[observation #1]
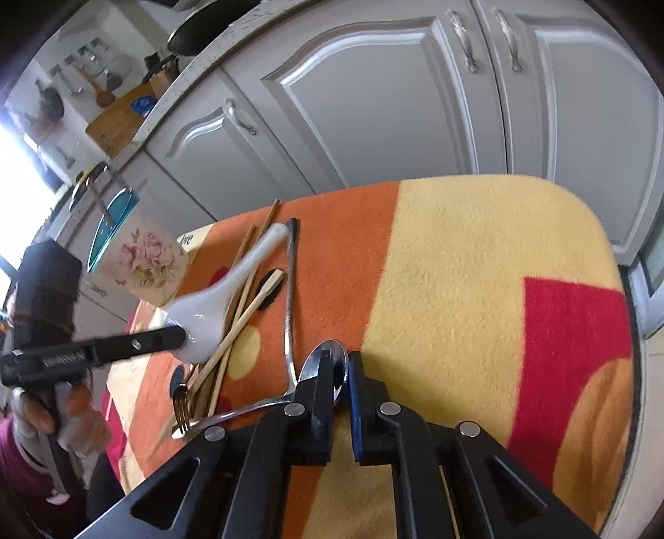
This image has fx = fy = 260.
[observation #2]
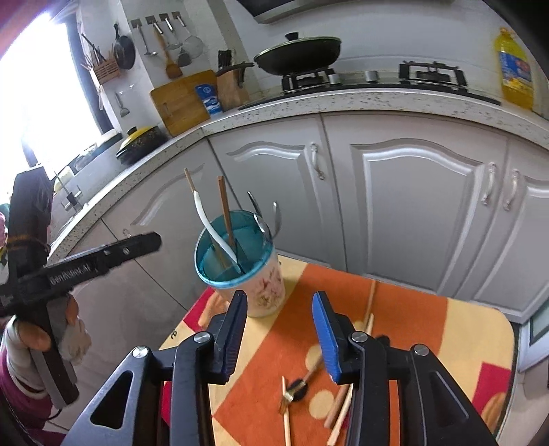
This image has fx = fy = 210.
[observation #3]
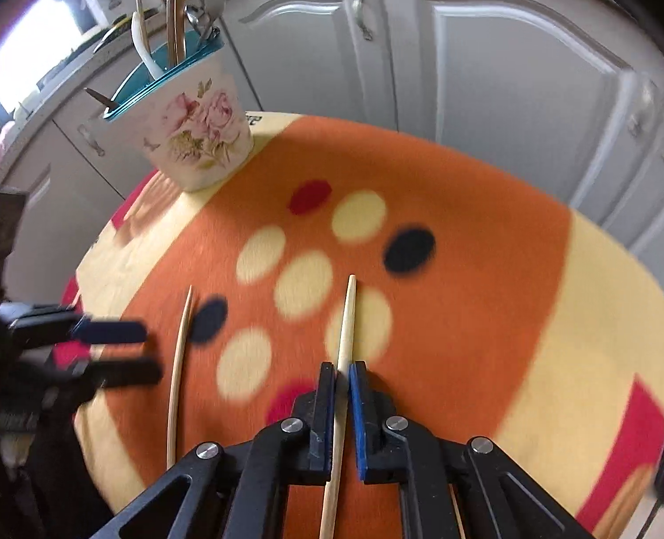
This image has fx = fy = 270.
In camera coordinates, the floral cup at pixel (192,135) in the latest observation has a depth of 178 millimetres.
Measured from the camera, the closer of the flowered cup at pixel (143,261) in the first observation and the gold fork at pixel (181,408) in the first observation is the gold fork.
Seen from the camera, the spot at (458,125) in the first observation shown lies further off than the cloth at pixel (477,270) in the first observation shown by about 203 millimetres.
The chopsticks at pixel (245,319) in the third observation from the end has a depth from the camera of 184 millimetres.
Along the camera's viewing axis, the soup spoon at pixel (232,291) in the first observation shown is 196 millimetres out.
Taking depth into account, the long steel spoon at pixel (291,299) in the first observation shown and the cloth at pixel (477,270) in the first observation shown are 121 millimetres apart.
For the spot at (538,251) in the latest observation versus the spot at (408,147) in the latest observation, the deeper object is the spot at (408,147) in the latest observation.
